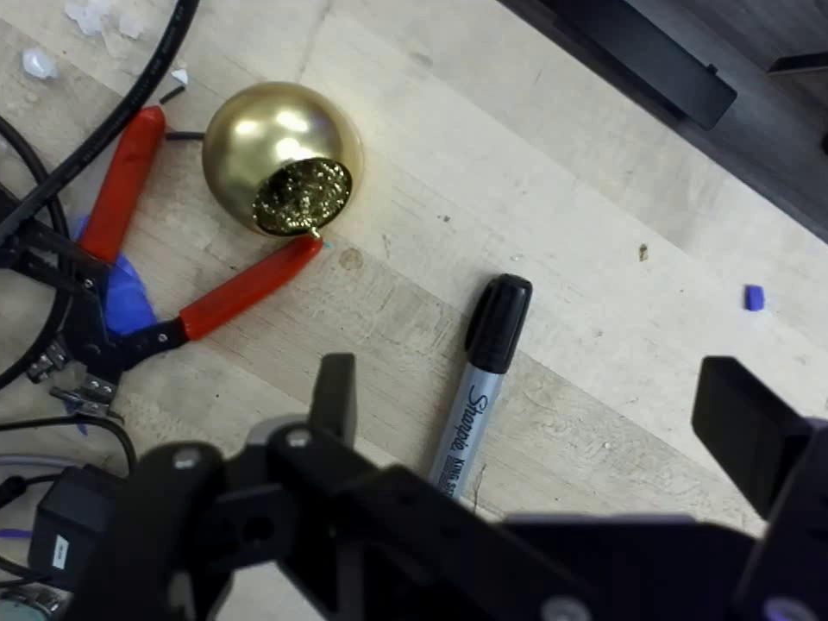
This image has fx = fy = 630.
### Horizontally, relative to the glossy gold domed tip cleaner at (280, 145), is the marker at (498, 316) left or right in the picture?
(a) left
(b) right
(b)

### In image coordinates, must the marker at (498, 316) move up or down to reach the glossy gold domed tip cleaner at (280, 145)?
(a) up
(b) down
(a)

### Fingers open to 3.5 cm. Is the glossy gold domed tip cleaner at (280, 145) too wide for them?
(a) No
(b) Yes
(b)

